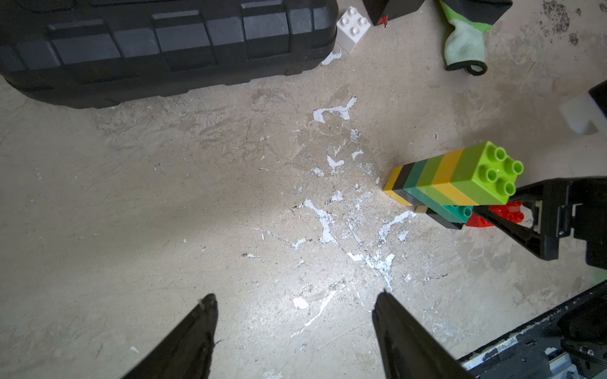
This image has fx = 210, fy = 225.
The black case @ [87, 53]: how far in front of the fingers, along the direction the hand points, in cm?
11.6 centimeters
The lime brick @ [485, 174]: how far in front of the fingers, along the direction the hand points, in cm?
7.0 centimeters
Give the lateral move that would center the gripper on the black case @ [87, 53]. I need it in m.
0.155 meters left
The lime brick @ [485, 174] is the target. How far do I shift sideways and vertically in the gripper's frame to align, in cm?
12.6 centimeters right, 2.9 centimeters up
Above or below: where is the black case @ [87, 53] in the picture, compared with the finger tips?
above
